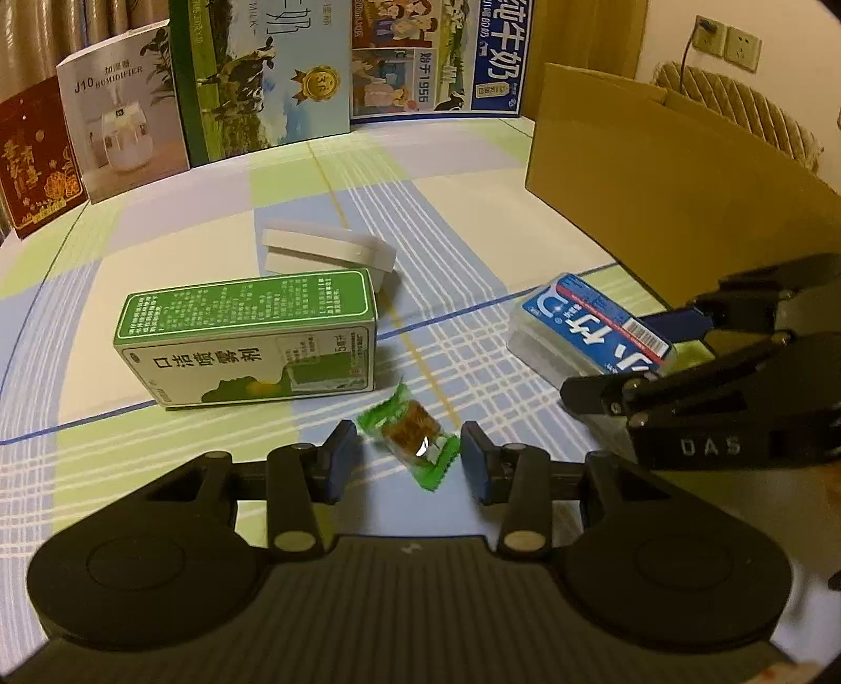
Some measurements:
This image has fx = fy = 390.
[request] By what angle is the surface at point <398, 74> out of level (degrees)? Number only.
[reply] 88
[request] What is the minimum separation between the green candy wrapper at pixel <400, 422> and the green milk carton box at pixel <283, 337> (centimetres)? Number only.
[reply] 1.4
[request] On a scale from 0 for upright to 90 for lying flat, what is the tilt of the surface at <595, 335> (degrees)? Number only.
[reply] 85
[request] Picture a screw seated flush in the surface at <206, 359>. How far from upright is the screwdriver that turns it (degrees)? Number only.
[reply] 88
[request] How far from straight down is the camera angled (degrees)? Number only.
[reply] 42
